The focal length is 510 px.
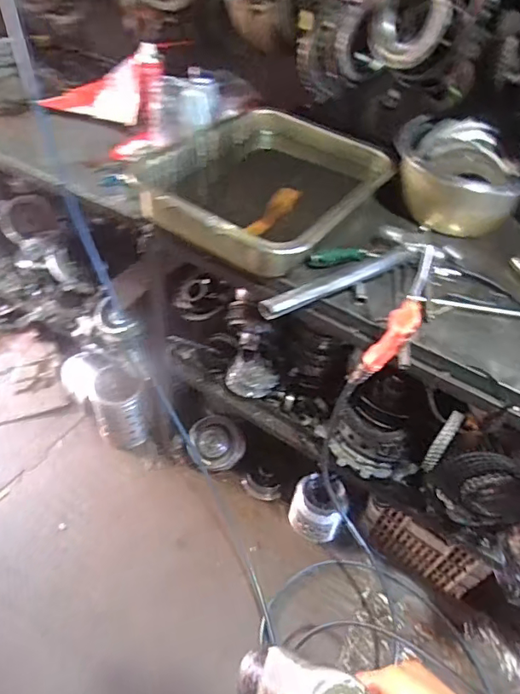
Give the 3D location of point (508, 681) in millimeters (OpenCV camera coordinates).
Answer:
(605, 815, 1251)

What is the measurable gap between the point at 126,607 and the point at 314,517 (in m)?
0.54

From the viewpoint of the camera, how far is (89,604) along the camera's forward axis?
130.9cm

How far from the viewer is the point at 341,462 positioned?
3.486 feet

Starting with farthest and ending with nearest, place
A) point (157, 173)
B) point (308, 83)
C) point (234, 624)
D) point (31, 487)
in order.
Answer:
1. point (31, 487)
2. point (234, 624)
3. point (308, 83)
4. point (157, 173)

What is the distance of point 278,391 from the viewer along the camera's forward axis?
118.3cm

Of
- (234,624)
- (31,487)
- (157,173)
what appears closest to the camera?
(157,173)

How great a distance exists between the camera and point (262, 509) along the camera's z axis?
4.998 ft

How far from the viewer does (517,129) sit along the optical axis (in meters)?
1.03

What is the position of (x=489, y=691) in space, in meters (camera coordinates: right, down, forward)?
(0.557, 0.833, 1.244)

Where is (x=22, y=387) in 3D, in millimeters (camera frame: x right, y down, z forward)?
(-817, 139, 1753)

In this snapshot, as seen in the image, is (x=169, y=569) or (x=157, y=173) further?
(x=169, y=569)

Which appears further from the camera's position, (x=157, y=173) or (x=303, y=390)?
(x=303, y=390)

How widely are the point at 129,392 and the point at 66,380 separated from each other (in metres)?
0.30

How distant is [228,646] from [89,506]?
554 mm

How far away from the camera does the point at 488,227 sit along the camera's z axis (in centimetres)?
105.5

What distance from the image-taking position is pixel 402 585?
1.40m

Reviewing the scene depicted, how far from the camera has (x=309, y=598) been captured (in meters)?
1.40

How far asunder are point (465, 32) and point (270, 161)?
1.540ft

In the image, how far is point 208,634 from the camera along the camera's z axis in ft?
4.33

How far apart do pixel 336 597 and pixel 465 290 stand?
36.06 inches

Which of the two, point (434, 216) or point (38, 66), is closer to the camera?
point (434, 216)

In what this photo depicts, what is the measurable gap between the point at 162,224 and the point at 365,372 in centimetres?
47.1
